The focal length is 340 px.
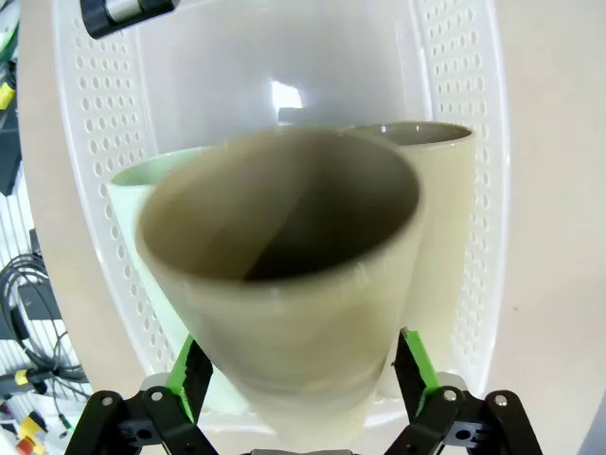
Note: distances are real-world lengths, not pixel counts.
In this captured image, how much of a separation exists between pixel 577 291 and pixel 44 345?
749mm

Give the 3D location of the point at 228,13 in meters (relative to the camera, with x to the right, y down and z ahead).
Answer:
(-0.053, -0.158, 0.202)

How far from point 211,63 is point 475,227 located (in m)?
0.200

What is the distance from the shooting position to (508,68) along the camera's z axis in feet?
0.664

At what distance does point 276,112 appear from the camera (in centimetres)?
22.1

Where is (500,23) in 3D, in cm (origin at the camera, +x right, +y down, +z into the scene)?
(14.8, -16.2, 19.3)

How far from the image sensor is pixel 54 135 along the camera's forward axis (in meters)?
0.229

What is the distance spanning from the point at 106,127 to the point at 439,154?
0.169 meters

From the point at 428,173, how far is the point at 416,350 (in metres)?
0.069

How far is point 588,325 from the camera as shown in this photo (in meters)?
0.255

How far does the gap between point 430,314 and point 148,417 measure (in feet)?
0.440

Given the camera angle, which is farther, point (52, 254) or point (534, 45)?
point (52, 254)

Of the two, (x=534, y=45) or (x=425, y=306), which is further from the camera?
(x=534, y=45)

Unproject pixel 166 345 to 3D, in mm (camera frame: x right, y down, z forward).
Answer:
(-86, 67, 197)

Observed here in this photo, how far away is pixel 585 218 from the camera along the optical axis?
228 millimetres

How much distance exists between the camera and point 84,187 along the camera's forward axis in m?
0.146

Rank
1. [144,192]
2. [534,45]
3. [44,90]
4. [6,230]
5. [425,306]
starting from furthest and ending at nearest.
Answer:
[6,230] > [44,90] > [534,45] > [425,306] > [144,192]

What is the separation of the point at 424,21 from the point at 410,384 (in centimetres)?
21.9

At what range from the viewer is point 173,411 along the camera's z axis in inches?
3.27

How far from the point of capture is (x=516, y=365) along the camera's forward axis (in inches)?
10.50

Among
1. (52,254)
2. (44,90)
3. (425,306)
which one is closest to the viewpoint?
(425,306)

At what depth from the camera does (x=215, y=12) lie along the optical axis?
0.202 meters
